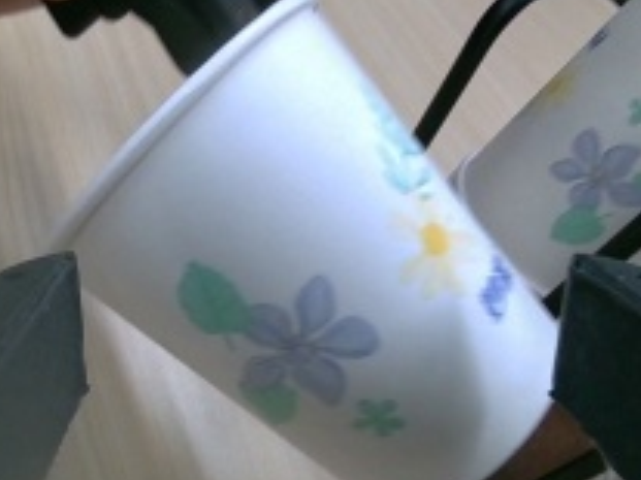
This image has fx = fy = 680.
Query: how far away is the surface at (51,354) from the camera in this shot
A) 3.9 cm
B) 16.3 cm
C) 7.9 cm
Result: C
Query: how far away is the surface at (286,227) from the camera in this shot
A) 31.1 cm
B) 10.4 cm
C) 18.0 cm
D) 6.0 cm
Result: B
Query: how far away is the surface at (623,363) from the camera in this shot
A) 7.7 cm
B) 4.5 cm
C) 13.2 cm
Result: A
Query: how far away is the surface at (174,215) from the camera in this shot
A) 5.0 cm
B) 2.5 cm
C) 10.2 cm
Result: C
Query: how far away is the surface at (41,425) from the camera in this shot
A) 7.7 cm
B) 14.6 cm
C) 4.0 cm
D) 2.1 cm
Result: A
Query: how far away is the surface at (363,456) from the camera in this shot
A) 6.2 cm
B) 23.4 cm
C) 12.0 cm
D) 3.2 cm
Result: C
Query: Need depth of the surface at (270,190) from the camera.
A) 18.5 cm
B) 10.3 cm
Result: B
Query: Between the surface at (41,425) and the surface at (270,190), what's the distance?
A) 6.9 cm
B) 4.7 cm
Result: B
